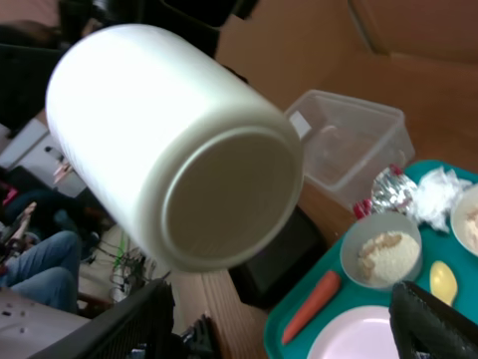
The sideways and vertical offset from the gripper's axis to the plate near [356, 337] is 0.101 meters to the right and 0.309 meters down.
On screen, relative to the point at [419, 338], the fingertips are higher.
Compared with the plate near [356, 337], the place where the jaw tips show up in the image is higher.
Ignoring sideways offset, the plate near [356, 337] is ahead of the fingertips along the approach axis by 0.238 meters.
